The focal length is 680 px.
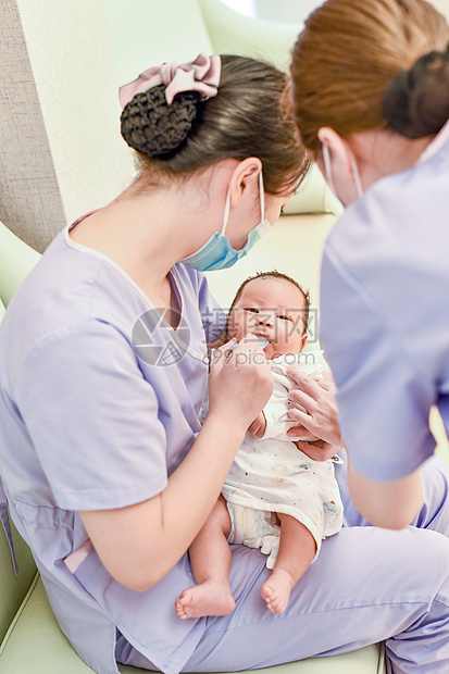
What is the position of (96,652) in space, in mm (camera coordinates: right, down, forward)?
(-194, 477, 1032)

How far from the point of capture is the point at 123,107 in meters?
1.02

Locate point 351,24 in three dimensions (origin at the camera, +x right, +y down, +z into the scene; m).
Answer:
(0.13, -0.33, 0.72)

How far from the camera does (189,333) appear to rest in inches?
45.4

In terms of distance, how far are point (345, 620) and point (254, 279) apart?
774 mm

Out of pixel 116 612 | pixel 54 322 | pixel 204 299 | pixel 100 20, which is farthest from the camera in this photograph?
pixel 100 20

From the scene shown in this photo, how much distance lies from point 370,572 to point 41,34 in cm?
128

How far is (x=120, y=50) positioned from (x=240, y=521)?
2021 mm

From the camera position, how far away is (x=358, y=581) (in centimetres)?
105

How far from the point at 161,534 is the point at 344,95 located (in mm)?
577

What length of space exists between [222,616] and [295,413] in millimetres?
361

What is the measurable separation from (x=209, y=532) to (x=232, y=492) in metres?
0.10

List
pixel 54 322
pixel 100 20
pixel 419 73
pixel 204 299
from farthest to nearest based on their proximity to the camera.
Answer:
pixel 100 20 → pixel 204 299 → pixel 54 322 → pixel 419 73

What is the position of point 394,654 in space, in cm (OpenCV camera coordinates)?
(28, 52, 113)

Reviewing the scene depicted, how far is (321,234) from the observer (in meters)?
2.71

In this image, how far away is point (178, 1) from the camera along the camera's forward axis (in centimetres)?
304

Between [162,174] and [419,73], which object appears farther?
[162,174]

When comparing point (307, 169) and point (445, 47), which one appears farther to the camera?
point (307, 169)

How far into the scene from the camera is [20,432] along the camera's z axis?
0.94 meters

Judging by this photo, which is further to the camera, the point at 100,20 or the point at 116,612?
the point at 100,20

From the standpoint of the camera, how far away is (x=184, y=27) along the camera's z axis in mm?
3025

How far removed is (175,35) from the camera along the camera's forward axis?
296 centimetres

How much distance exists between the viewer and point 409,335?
63cm
